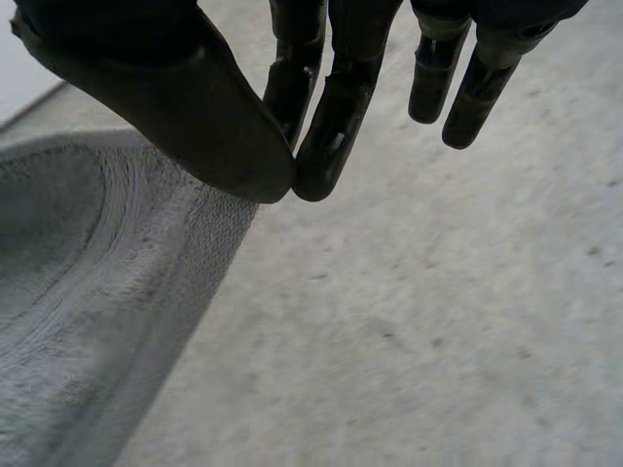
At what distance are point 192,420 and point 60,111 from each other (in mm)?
719

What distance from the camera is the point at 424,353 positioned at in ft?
1.67

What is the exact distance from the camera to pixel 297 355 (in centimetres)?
52.6

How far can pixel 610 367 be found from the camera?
477 millimetres

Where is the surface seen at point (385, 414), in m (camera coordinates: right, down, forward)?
(0.098, 0.232, 0.480)

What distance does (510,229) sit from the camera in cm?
57.8

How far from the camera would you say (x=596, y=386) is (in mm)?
469

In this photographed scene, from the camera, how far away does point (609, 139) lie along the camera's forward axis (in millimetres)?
629

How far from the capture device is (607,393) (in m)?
0.47

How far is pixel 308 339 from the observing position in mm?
535

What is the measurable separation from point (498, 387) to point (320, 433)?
0.761ft

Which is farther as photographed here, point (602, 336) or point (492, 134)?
point (492, 134)

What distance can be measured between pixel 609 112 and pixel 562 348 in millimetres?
436

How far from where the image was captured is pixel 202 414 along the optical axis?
505 mm

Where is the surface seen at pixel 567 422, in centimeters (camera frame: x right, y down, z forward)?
(31.1, 23.1, 45.5)

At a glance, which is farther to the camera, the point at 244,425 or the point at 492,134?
the point at 492,134

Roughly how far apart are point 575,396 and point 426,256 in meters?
0.25

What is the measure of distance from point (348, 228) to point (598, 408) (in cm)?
38.9

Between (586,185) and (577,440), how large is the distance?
0.37 metres

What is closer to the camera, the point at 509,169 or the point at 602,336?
the point at 602,336

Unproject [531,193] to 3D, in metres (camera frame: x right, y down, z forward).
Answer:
(0.352, -0.059, 0.602)
